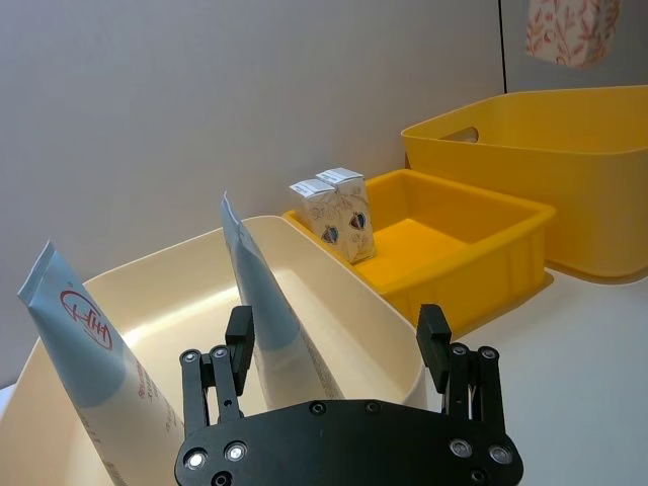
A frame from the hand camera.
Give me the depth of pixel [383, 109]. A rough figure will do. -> 0.51m
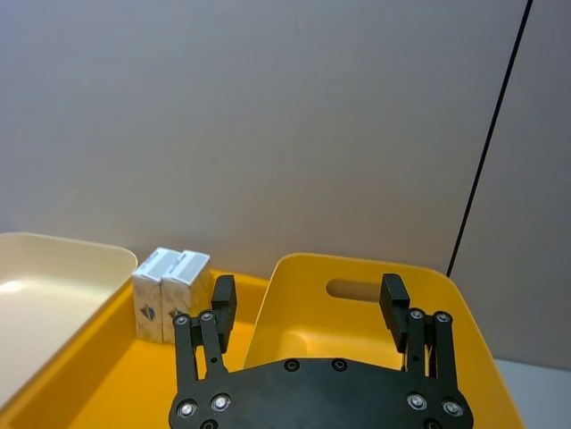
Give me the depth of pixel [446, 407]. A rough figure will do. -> 0.11m
